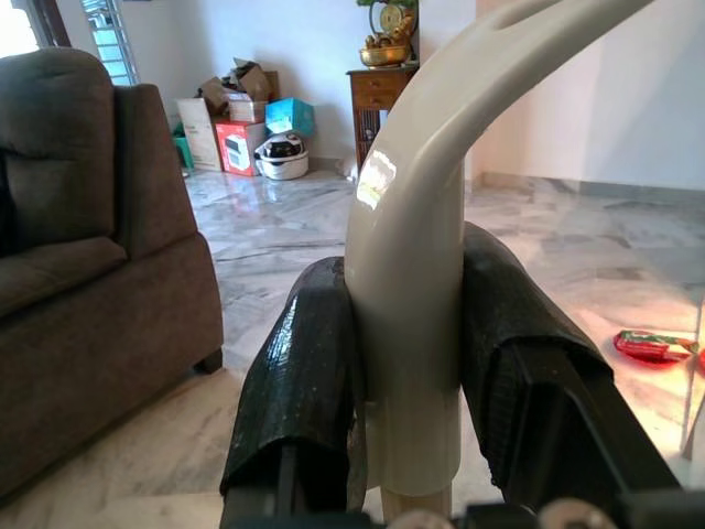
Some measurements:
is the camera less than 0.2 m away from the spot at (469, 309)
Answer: Yep
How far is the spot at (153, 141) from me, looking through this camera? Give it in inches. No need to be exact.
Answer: It's 38 in away.
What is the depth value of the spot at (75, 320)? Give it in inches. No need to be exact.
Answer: Roughly 35 in.
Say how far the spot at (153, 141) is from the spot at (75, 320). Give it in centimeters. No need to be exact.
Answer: That's roughly 41 cm.
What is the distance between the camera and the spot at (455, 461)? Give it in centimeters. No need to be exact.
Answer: I'd say 10 cm.
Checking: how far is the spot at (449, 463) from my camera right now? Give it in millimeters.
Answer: 97 mm.
